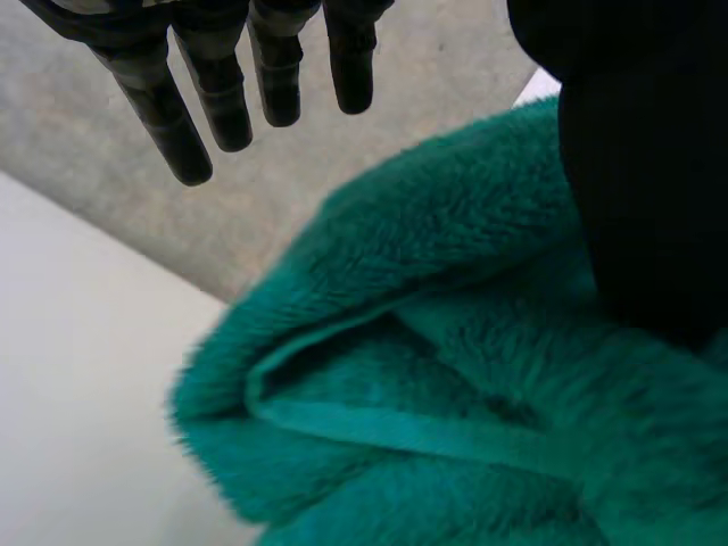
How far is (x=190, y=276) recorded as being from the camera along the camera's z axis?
49.1 cm

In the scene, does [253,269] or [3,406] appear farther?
[253,269]

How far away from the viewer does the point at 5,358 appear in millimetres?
352

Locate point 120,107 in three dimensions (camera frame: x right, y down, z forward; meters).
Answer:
(-0.246, -0.170, 0.444)

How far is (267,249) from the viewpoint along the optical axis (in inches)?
19.44

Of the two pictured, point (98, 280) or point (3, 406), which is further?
point (98, 280)

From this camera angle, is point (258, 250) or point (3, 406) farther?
point (258, 250)

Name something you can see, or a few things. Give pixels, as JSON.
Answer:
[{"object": "green fleece", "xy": [455, 386]}]

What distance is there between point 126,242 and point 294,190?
0.187 m

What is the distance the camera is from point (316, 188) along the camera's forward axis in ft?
1.589

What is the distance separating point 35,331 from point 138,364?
0.086 metres

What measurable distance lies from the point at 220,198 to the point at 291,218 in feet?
0.257

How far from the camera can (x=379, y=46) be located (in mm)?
460

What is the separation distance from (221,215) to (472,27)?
0.332 m

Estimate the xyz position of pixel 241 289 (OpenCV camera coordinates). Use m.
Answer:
(-0.138, 0.014, 0.501)

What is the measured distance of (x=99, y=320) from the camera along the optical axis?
400mm

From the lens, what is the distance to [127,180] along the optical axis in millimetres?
460

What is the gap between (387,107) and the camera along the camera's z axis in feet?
1.554
